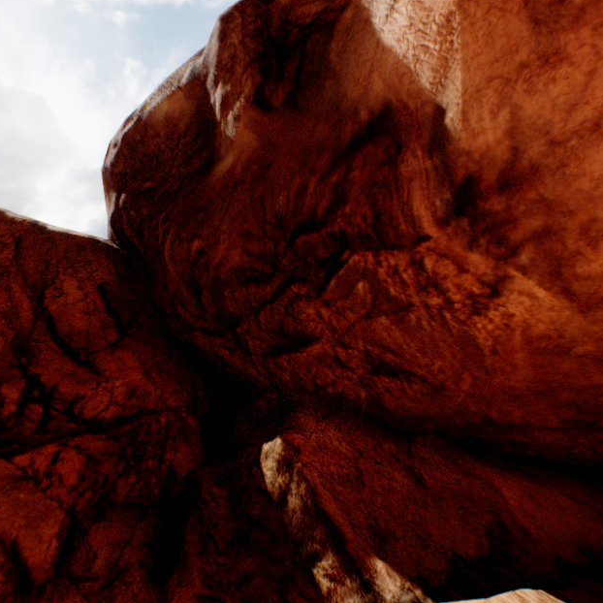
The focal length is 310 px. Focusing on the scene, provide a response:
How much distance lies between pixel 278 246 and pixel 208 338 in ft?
14.9

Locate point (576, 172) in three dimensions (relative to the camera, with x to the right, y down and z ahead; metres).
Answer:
(3.42, -1.61, 3.91)

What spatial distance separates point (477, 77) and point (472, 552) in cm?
735

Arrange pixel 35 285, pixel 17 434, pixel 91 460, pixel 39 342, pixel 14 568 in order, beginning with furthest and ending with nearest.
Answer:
pixel 35 285 → pixel 39 342 → pixel 91 460 → pixel 17 434 → pixel 14 568

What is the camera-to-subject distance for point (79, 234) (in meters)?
11.1

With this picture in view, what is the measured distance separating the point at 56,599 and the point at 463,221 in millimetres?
9197

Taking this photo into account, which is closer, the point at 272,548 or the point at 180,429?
the point at 272,548

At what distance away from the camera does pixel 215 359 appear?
10.9m

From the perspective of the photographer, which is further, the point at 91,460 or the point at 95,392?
the point at 95,392

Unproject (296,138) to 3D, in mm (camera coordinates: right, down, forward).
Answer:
(-117, -3518, 6715)

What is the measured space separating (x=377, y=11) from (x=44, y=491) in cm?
1102

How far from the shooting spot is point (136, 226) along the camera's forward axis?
34.3 ft

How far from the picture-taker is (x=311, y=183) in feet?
20.6

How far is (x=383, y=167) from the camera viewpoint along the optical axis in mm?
5830

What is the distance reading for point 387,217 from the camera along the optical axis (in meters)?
5.59

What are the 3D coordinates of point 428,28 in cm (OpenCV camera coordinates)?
(186, -401, 461)

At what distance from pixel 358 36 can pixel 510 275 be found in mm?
5206

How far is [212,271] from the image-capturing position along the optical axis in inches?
332

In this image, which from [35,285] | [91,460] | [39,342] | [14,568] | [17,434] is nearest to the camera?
[14,568]

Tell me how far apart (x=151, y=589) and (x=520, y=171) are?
8.98 metres

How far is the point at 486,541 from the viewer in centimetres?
536

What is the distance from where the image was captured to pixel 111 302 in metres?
10.4
